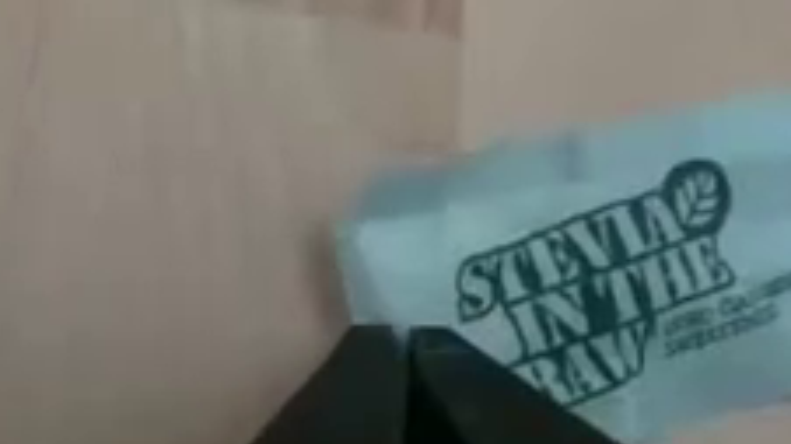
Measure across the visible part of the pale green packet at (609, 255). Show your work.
True size ≈ 3.4 cm
Edge pixels: (585, 131), (644, 437)
Apparent size = sqrt((644 - 585)^2 + (437 - 131)^2) = 312 px
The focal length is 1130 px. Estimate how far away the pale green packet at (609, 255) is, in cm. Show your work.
Depth = focal length * true size / apparent size = 1130 * 3.4 / 312 = 12.3 cm
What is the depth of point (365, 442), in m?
0.079
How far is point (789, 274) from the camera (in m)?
0.127
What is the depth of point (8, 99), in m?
0.118
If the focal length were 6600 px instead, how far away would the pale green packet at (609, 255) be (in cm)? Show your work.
Depth = focal length * true size / apparent size = 6600 * 3.4 / 312 = 71.9 cm
